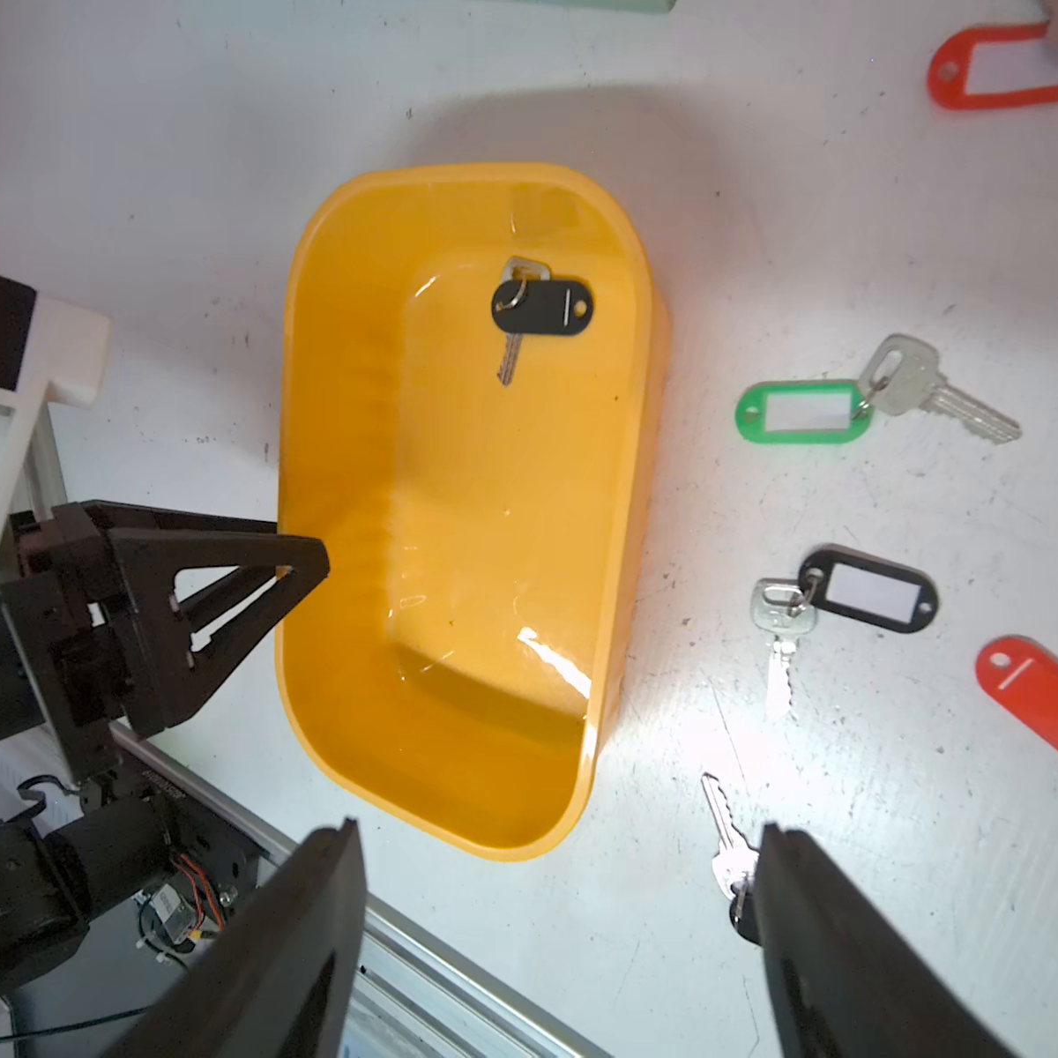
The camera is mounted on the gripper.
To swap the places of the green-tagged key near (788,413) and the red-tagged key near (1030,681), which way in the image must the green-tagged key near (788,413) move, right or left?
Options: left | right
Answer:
right
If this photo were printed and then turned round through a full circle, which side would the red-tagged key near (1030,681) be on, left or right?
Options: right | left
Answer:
right
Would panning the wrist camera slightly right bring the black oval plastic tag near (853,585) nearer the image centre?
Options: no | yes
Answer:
yes
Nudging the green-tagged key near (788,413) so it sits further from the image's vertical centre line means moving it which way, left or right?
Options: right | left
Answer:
right
